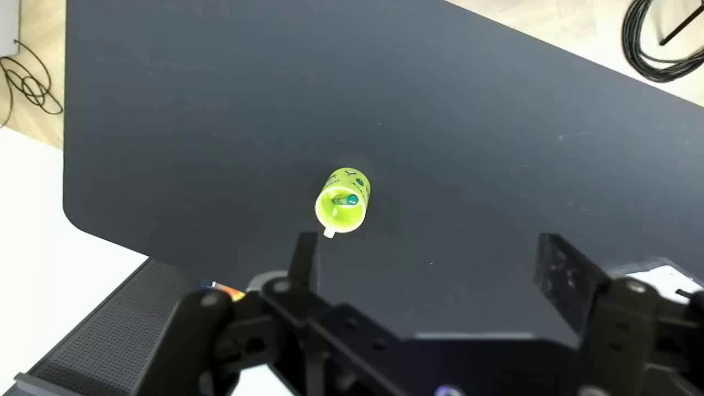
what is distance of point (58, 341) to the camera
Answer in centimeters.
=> approximately 105.8 centimeters
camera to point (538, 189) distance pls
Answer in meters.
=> approximately 0.725 meters
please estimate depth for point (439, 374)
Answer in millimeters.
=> approximately 75 millimeters
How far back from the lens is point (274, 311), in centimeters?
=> approximately 10.7 centimeters
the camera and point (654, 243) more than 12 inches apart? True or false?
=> true
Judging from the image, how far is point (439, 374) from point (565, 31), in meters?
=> approximately 1.538 meters
